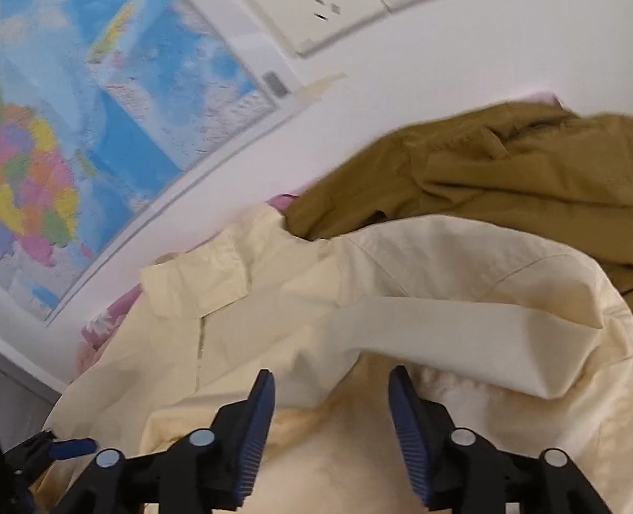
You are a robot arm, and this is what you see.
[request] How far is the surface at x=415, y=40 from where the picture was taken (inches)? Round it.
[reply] About 9 in
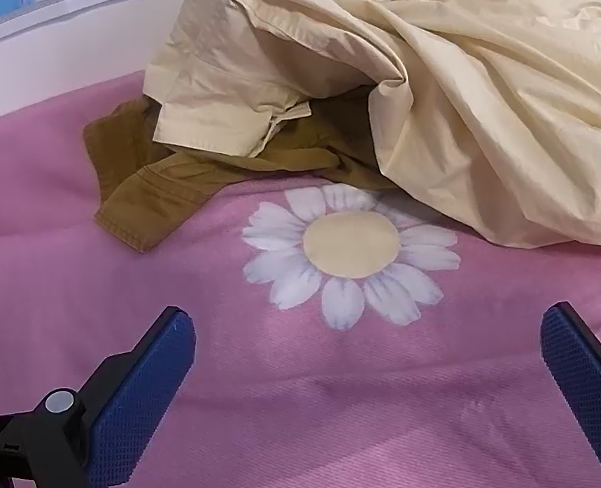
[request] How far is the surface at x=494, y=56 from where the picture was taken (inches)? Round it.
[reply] About 9 in
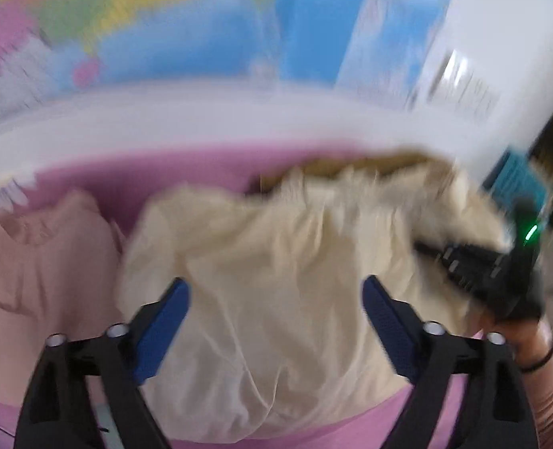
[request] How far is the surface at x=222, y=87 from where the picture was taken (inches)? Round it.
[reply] About 8 in
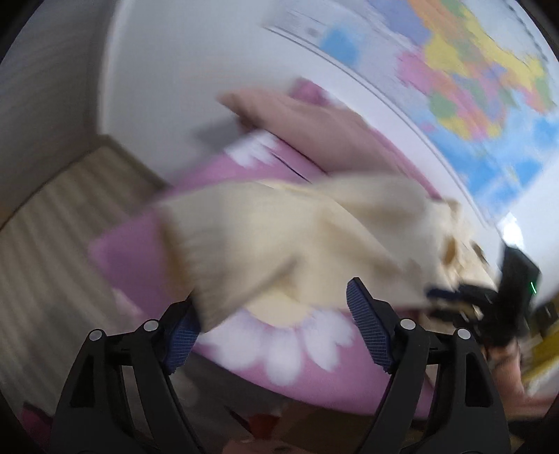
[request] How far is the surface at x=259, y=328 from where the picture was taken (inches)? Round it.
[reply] About 6 in
